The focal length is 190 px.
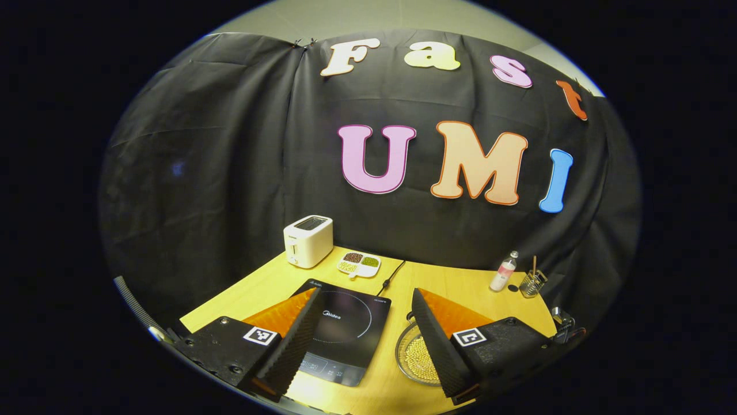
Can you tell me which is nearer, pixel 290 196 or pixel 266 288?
pixel 266 288

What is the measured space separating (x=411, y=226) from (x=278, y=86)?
94.4 cm

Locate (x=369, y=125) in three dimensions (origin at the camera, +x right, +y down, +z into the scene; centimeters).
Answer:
(0.1, -34.6, 58.1)

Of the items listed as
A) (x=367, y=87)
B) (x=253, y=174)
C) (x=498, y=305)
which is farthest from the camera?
(x=253, y=174)

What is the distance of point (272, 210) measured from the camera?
792 millimetres

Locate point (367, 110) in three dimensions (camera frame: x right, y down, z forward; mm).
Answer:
(-5, -414, 568)

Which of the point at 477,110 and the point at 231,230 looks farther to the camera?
the point at 231,230

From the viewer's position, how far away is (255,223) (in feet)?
2.453

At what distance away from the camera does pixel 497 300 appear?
0.451m

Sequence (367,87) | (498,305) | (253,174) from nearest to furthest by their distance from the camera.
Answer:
1. (498,305)
2. (367,87)
3. (253,174)

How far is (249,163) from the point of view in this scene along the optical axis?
65.5cm

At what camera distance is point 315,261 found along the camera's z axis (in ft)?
2.054

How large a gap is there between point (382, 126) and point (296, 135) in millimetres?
397

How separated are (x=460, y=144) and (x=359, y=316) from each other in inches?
25.03

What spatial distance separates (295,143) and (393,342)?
889 mm

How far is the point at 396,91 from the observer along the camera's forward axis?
1.677ft

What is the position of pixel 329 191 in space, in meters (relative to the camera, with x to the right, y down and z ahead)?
(-0.160, -0.096, 0.717)

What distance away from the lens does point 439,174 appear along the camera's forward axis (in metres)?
0.555

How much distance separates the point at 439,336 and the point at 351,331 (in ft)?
1.154

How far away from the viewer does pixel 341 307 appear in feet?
1.316

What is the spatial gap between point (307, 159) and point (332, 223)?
0.320 m

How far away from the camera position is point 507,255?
1.835 feet

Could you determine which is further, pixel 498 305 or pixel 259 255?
pixel 259 255
